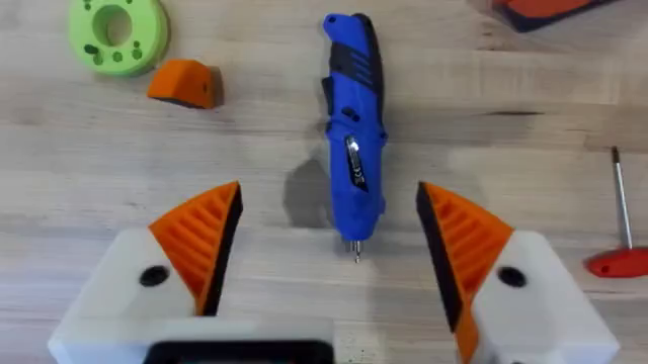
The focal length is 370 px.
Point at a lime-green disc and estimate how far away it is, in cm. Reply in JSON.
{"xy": [127, 59], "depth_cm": 34.2}
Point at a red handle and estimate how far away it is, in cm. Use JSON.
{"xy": [622, 263], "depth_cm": 35.1}
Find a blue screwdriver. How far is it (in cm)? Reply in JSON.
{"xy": [354, 85], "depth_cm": 32.0}
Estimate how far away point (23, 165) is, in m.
0.38
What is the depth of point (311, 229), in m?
0.37
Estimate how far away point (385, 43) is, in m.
0.35
